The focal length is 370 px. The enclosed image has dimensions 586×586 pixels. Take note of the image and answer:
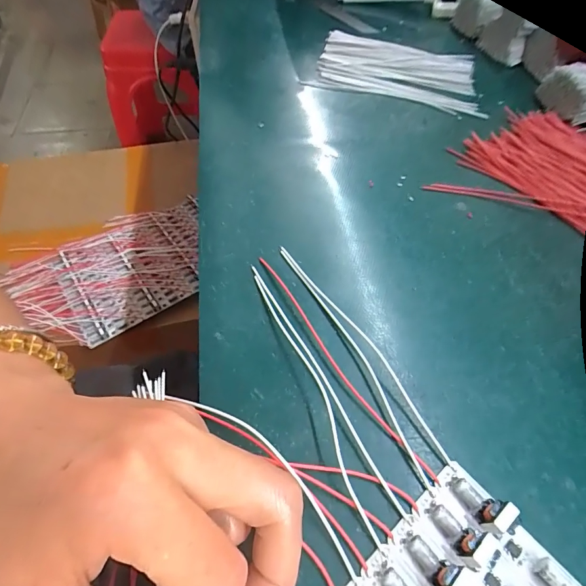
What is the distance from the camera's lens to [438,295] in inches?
8.32

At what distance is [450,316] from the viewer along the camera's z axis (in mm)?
204

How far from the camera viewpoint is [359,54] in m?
0.376

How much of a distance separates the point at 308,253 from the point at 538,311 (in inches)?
5.30

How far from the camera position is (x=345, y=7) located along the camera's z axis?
0.458m

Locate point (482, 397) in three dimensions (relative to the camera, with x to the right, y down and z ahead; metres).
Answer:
(0.092, 0.051, 0.180)

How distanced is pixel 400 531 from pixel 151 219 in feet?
1.977

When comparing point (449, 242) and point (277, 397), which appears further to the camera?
point (449, 242)

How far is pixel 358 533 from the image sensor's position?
0.145 m

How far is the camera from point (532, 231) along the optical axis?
244mm

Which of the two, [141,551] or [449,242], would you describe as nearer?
[141,551]

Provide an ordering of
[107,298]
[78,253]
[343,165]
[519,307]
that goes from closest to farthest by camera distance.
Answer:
[519,307]
[343,165]
[107,298]
[78,253]

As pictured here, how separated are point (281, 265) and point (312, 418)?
3.59 inches

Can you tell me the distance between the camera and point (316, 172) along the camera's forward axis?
0.271 meters

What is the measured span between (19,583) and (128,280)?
503 mm

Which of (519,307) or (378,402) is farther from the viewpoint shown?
(519,307)

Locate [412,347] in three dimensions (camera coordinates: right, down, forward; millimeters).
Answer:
(62, 28, 193)

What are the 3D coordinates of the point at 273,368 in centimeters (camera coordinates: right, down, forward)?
(-1.0, 3.7, 18.4)

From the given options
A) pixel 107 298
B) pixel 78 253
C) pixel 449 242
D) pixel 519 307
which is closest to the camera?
pixel 519 307

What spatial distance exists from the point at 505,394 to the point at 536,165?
195mm

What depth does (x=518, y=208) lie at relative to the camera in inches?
10.12

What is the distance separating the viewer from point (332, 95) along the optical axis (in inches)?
13.43

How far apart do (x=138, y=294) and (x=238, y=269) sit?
15.11 inches
